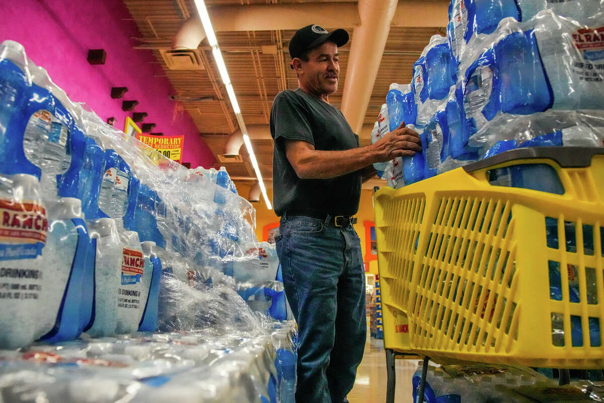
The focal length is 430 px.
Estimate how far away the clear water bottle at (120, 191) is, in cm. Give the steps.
Edges: (124, 160), (118, 217)
Real size ≈ 20.4 cm
Size in pixels = √((124 - 118)² + (217 - 160)²) = 57 px
Depth = focal length × real size / size in pixels = 430 × 20.4 / 57 = 153.9 cm
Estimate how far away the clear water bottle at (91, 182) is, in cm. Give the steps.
Edges: (94, 137), (87, 220)
Real size ≈ 26.1 cm
Size in pixels = √((94 - 87)² + (220 - 137)²) = 83 px
Depth = focal length × real size / size in pixels = 430 × 26.1 / 83 = 135.2 cm
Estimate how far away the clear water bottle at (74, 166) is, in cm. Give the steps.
Edges: (75, 125), (66, 197)
Real size ≈ 20.6 cm
Size in pixels = √((75 - 66)² + (197 - 125)²) = 73 px
Depth = focal length × real size / size in pixels = 430 × 20.6 / 73 = 121.3 cm
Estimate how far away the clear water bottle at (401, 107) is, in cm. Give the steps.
Edges: (392, 83), (397, 127)
Real size ≈ 16.6 cm
Size in pixels = √((397 - 392)² + (127 - 83)²) = 44 px
Depth = focal length × real size / size in pixels = 430 × 16.6 / 44 = 162.2 cm
